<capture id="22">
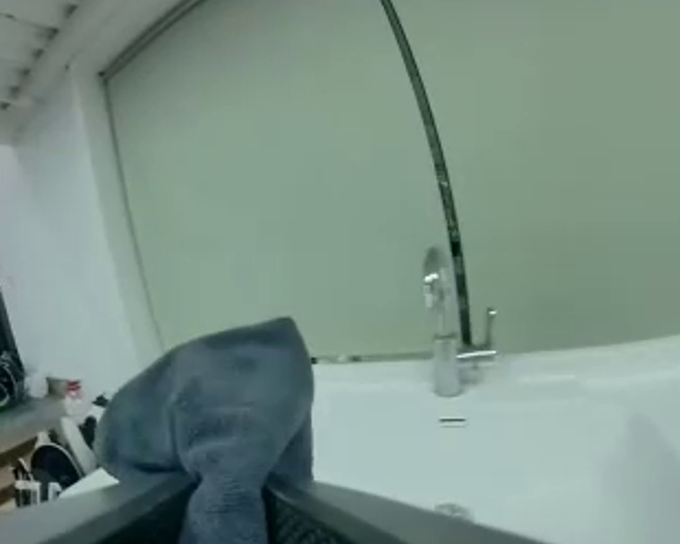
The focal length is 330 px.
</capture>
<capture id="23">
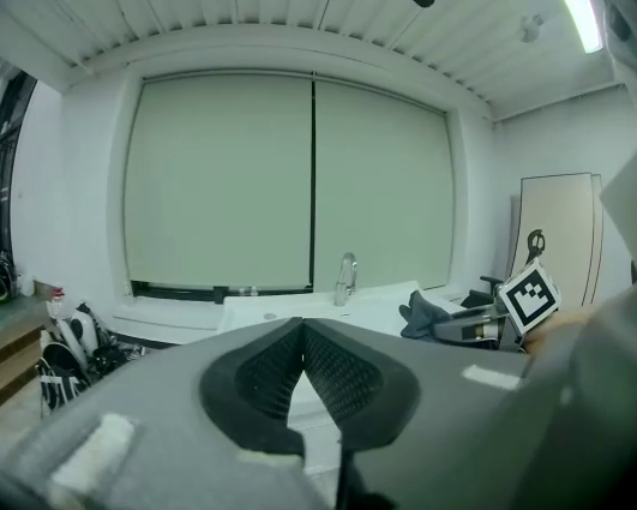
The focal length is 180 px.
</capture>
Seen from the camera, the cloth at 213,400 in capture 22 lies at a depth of 9 cm.
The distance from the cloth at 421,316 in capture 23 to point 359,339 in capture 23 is 26 cm.
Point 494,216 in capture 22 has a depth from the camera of 119 cm.
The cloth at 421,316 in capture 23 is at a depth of 29 cm.
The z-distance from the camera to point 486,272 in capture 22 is 122 cm.
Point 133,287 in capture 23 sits 119 cm from the camera.
